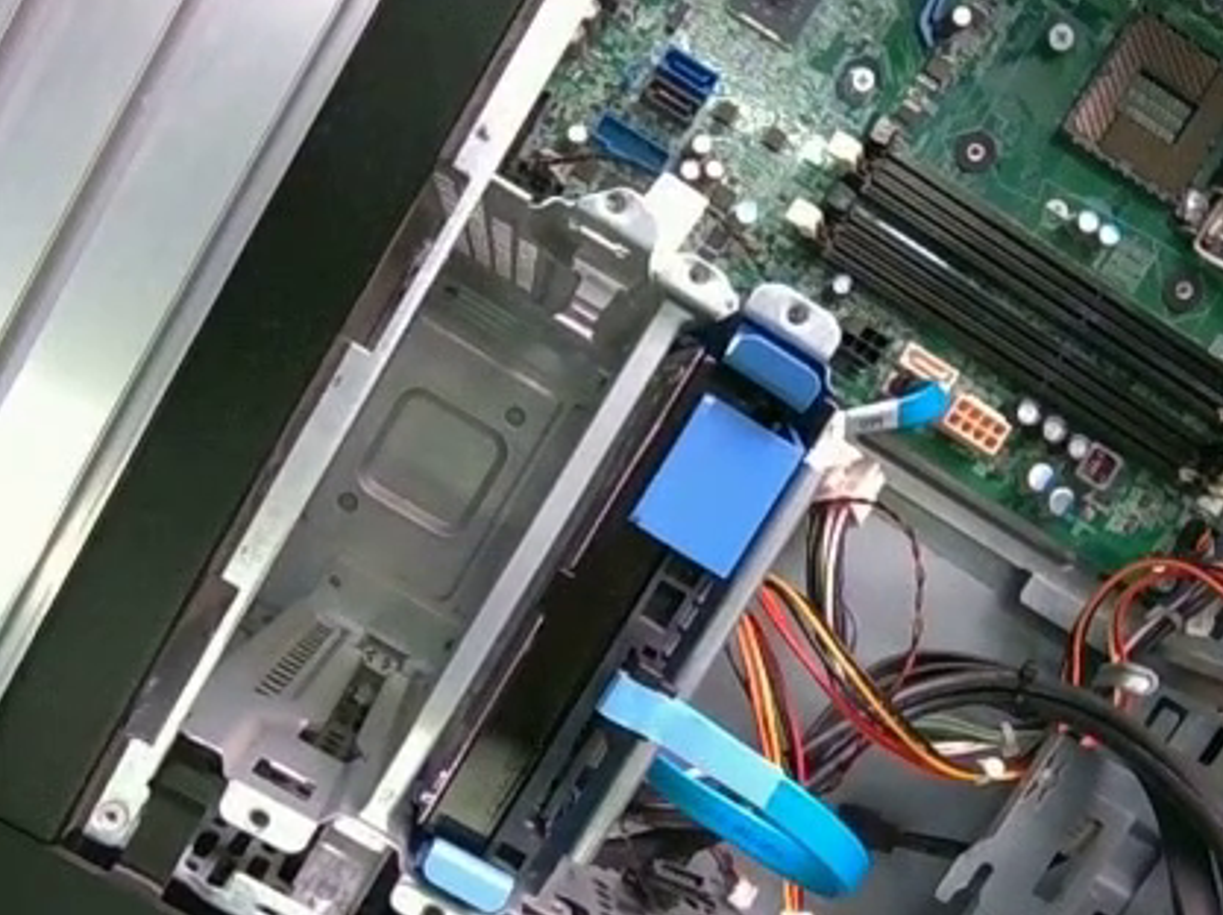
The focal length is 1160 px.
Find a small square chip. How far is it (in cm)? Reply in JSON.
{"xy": [1159, 101], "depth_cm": 33.0}
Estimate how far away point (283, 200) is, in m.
0.18
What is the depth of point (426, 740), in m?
0.21
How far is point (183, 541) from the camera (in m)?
0.18
